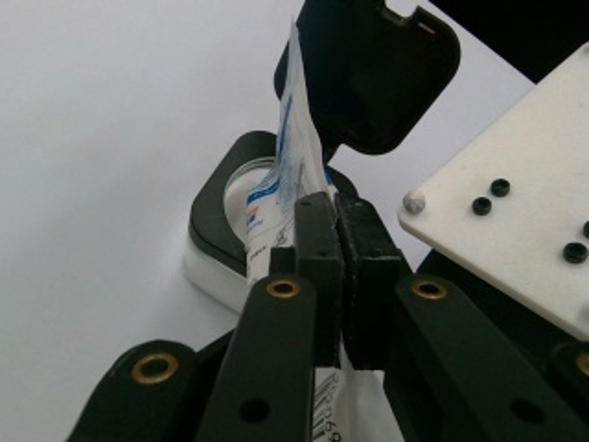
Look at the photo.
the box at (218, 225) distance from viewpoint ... 18.2 centimeters
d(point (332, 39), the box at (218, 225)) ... 10.0 centimeters
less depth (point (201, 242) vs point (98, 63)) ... point (201, 242)
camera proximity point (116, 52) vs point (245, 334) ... point (245, 334)
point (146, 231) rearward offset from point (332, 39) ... 7.2 centimeters
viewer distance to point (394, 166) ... 34.2 centimeters
